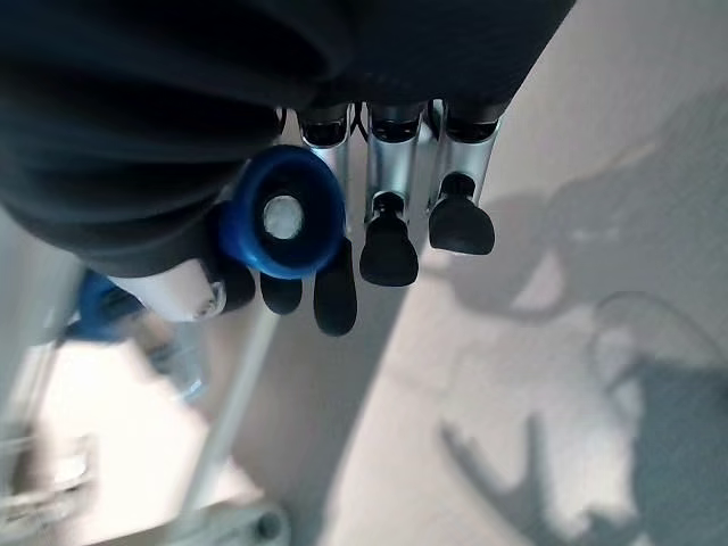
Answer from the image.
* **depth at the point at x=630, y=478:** 392 millimetres
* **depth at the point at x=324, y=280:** 116 millimetres
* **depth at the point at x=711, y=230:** 386 millimetres
